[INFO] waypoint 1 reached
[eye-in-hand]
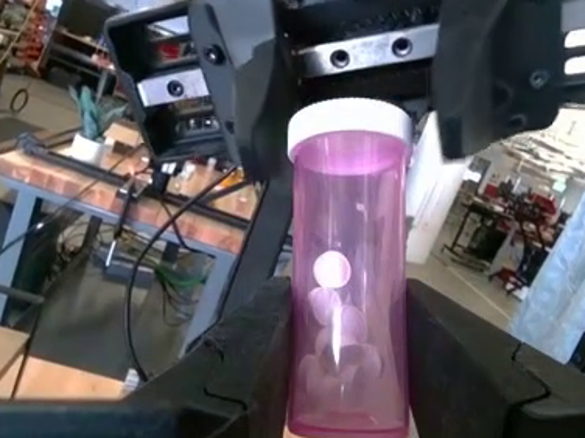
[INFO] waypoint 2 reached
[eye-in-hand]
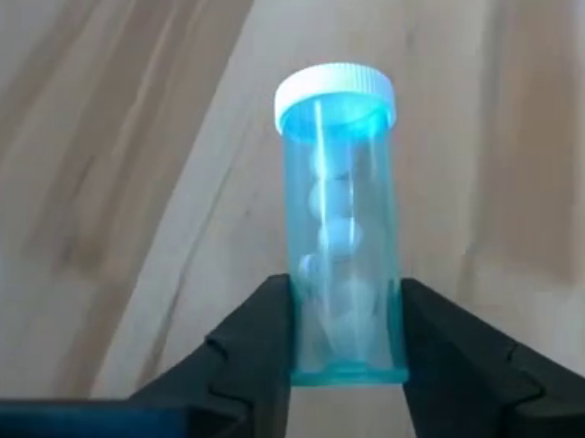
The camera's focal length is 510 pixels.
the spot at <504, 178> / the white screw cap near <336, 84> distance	9 centimeters
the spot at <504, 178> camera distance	17 centimeters
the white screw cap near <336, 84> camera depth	10 centimeters
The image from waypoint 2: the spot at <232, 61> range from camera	16 centimeters
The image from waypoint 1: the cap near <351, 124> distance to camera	11 centimeters
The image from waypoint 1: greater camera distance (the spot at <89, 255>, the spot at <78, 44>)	The spot at <78, 44>
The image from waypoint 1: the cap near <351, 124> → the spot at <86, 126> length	166 centimeters
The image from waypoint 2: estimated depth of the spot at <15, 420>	3 centimeters
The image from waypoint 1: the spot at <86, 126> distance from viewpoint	161 centimeters
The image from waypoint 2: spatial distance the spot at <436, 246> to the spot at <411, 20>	9 centimeters
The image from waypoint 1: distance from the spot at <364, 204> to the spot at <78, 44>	551 centimeters
